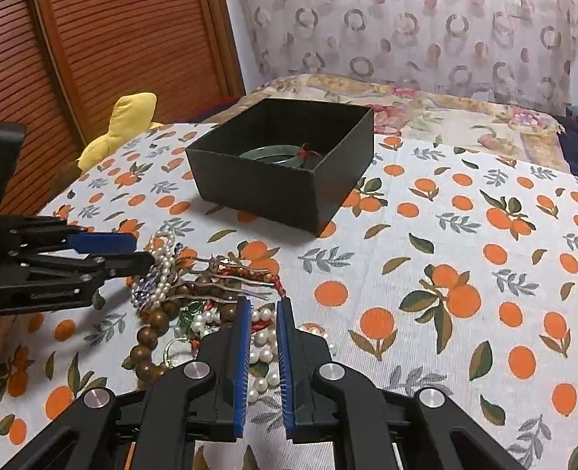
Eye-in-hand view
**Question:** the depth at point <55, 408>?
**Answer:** 14.9 centimeters.

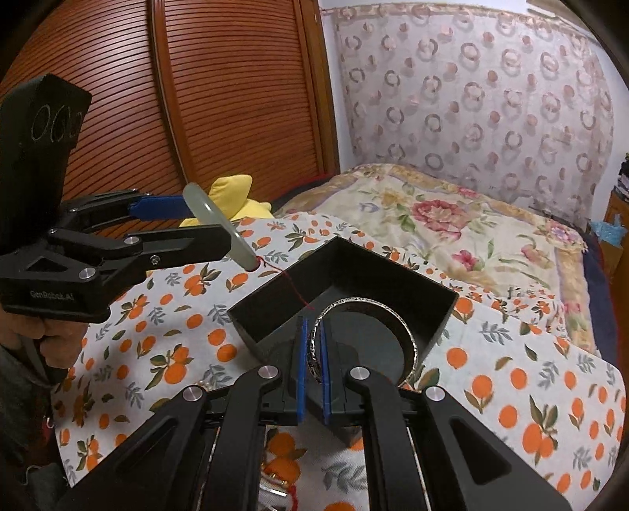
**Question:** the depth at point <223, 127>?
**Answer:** 74.1 centimeters.

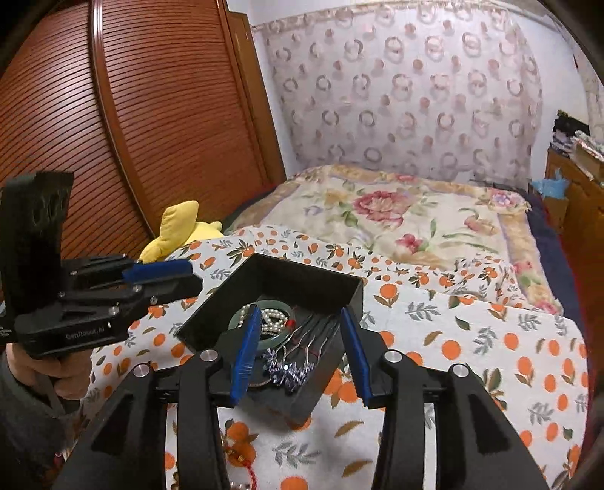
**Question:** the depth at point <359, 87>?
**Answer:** 147.1 centimeters.

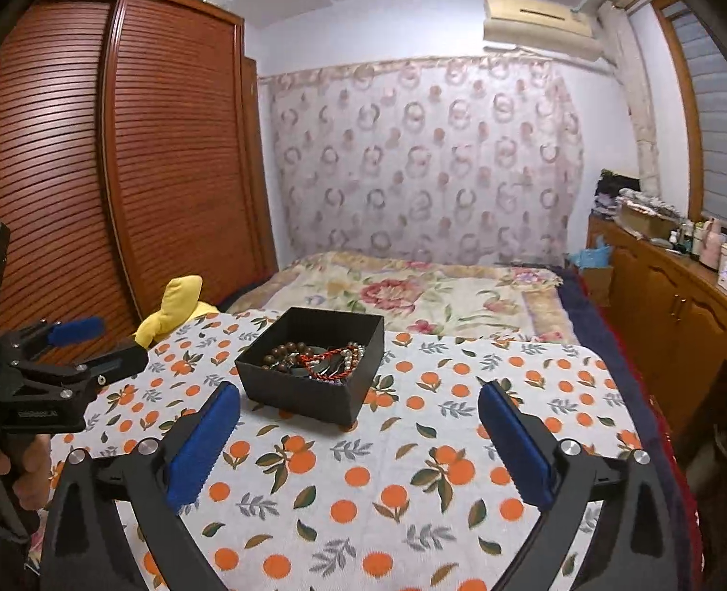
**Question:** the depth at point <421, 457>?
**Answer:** 22.9 centimeters.

